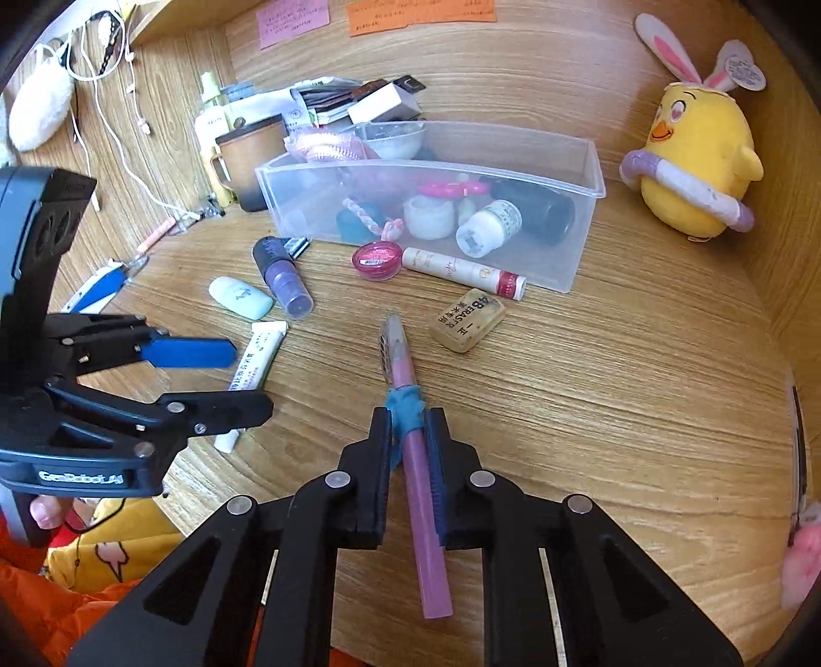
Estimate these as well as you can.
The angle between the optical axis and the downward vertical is 44 deg.
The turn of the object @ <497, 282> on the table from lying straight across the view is 32 deg.
